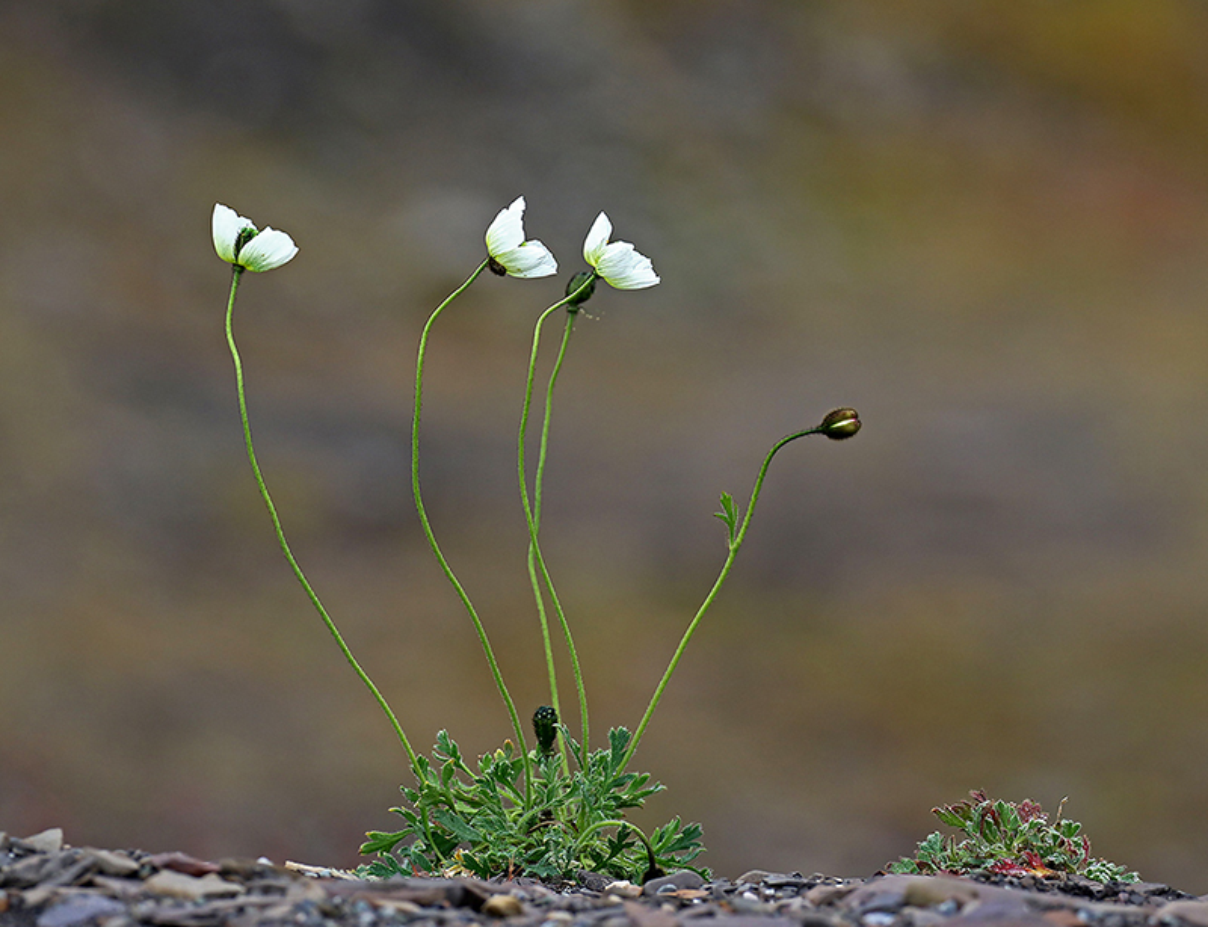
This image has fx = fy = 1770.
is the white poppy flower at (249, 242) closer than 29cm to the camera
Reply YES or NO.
NO

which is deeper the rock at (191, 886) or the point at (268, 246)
The point at (268, 246) is further.

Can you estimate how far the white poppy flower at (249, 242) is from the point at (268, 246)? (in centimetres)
About 0.6cm, straight-line.

